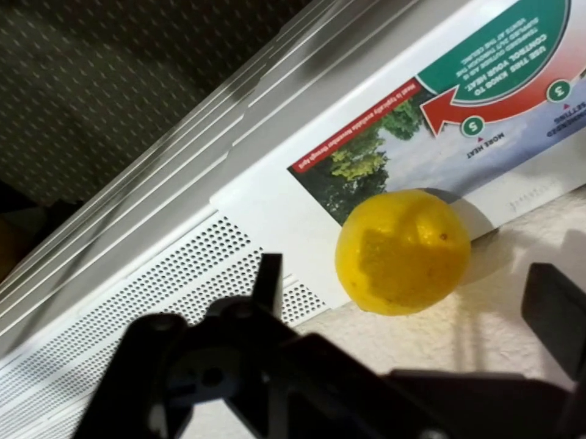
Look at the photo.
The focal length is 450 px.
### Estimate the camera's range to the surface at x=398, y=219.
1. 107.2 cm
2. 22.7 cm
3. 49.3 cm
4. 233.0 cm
2

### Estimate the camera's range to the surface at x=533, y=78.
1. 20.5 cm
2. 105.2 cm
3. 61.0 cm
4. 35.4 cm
1

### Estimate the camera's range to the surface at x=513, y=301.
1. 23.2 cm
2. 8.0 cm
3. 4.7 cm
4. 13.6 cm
1

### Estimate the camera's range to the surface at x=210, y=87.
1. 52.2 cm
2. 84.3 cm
2

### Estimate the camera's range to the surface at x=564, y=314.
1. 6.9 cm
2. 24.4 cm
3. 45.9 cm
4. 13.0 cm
4

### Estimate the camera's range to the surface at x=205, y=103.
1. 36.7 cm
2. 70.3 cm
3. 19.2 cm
2

